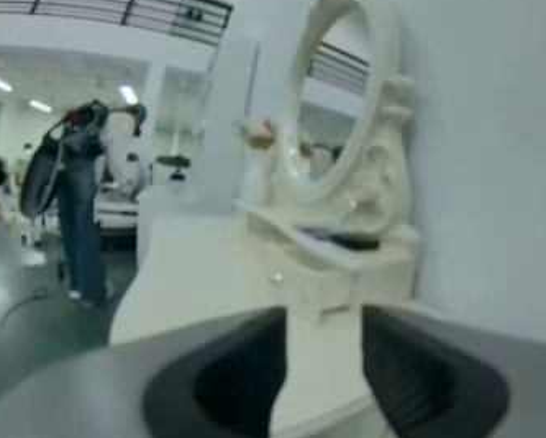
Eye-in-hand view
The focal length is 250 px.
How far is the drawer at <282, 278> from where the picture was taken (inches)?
14.8in.
